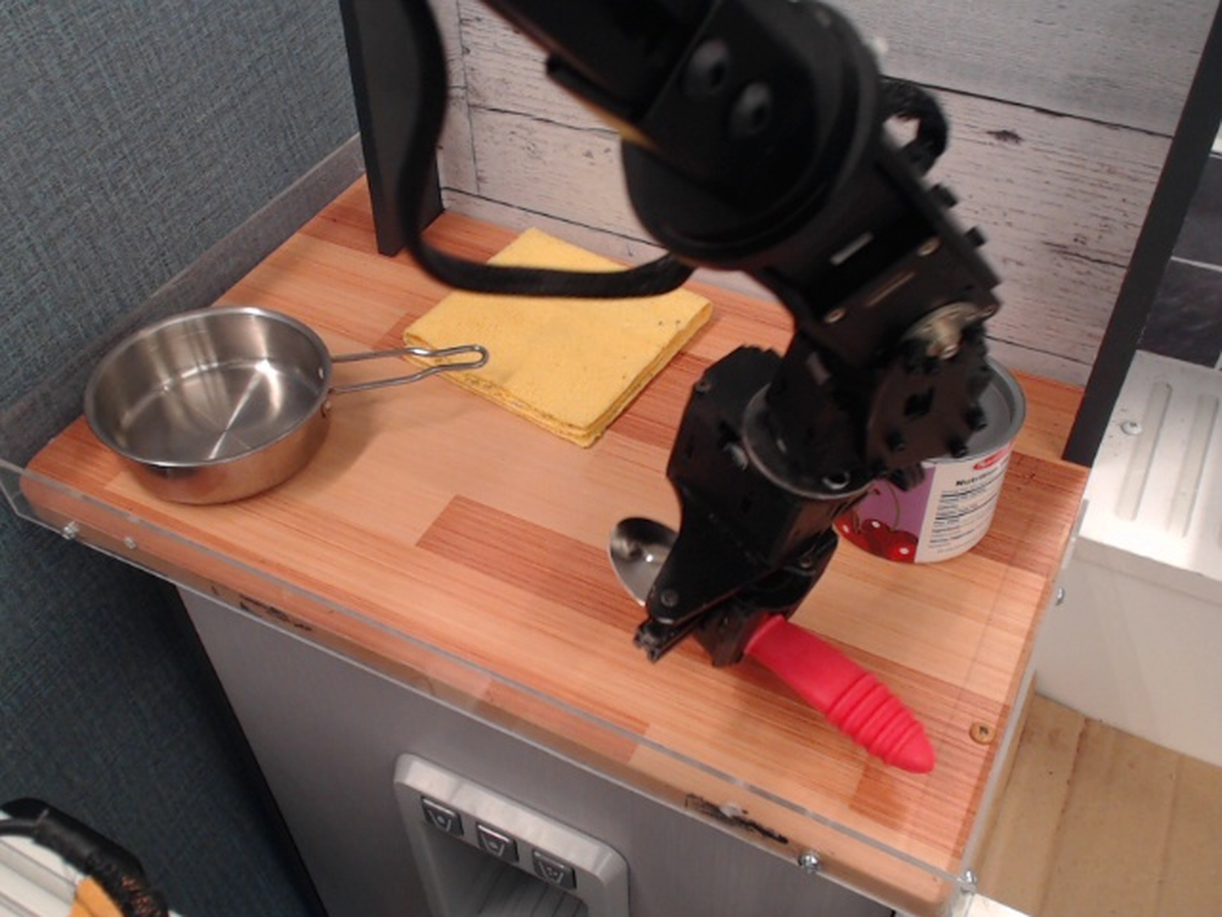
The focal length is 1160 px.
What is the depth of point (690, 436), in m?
0.34
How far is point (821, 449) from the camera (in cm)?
29.7
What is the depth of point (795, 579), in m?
0.38
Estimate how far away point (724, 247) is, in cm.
20.1
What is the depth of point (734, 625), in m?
0.35
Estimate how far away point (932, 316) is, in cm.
25.3
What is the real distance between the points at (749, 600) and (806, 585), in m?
0.04
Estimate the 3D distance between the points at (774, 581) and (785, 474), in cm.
9.4
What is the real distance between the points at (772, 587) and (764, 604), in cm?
4.1
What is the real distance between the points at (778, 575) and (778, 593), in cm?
0.8
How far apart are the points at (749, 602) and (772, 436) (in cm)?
6.3
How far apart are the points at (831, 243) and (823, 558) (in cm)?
16.5
